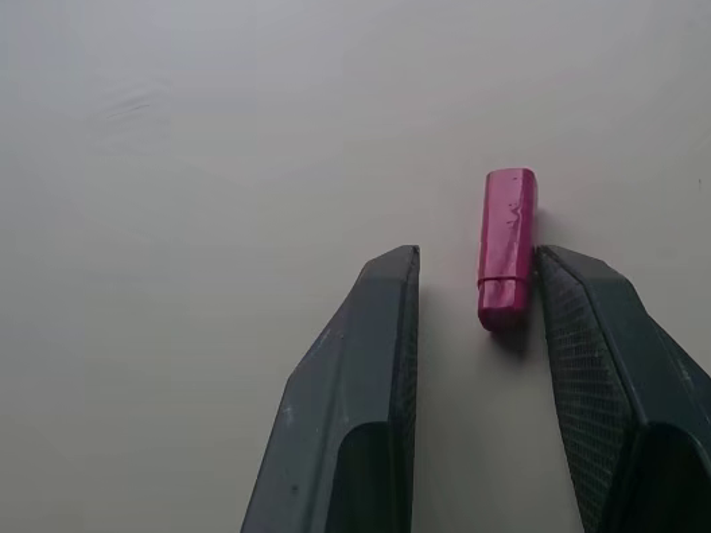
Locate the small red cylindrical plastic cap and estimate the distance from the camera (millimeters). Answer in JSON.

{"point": [508, 246], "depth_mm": 102}

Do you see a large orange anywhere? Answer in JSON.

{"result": false}

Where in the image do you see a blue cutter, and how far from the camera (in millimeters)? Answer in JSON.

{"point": null, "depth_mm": null}

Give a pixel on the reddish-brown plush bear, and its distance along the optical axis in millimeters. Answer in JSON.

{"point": null, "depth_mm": null}

